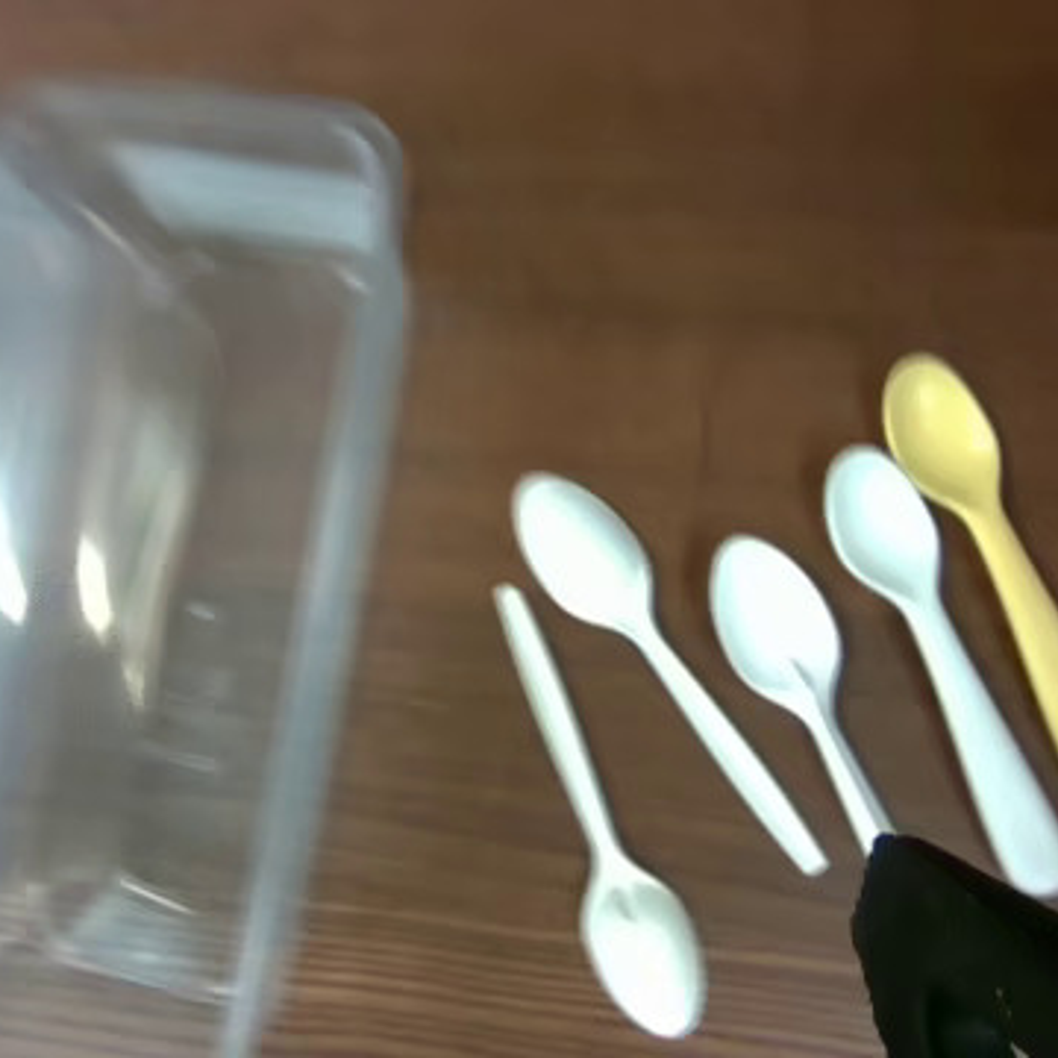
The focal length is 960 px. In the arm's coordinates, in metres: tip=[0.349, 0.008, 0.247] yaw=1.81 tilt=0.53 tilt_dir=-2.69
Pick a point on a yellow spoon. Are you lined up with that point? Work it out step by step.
Yellow spoon: pixel (941, 436)
Going straight down, the gripper lands at: (481, 681)
Offset right in the picture ≈ 0.162 m
Offset up in the picture ≈ 0.088 m
Picture right, in the arm's axes = (cos(yaw), sin(yaw)) = (cos(1.81), sin(1.81)) = (-0.237, 0.972)
Picture up, in the arm's axes = (-sin(yaw), cos(yaw)) = (-0.972, -0.237)
Move = offset right × picture right + offset up × picture up = 0.162 × (-0.237, 0.972) + 0.088 × (-0.972, -0.237) = (-0.124, 0.137) m
Target = tip + move = (0.349, 0.008) + (-0.124, 0.137) = (0.225, 0.145) m
Length of the move = √((-0.124)² + 0.137²) = 0.185 m
Lined up (within 0.02 m)? 0.185 ≥ 0.02, so no
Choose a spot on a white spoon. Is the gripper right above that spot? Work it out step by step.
White spoon: pixel (883, 530)
Going straight down, the gripper lands at: (481, 681)
Offset right in the picture ≈ 0.140 m
Offset up in the picture ≈ 0.055 m
Picture right, in the arm's axes = (cos(yaw), sin(yaw)) = (cos(1.81), sin(1.81)) = (-0.237, 0.972)
Picture up, in the arm's axes = (-sin(yaw), cos(yaw)) = (-0.972, -0.237)
Move = offset right × picture right + offset up × picture up = 0.140 × (-0.237, 0.972) + 0.055 × (-0.972, -0.237) = (-0.087, 0.123) m
Target = tip + move = (0.349, 0.008) + (-0.087, 0.123) = (0.262, 0.131) m
Length of the move = √((-0.087)² + 0.123²) = 0.151 m
Lined up (within 0.02 m)? 0.151 ≥ 0.02, so no
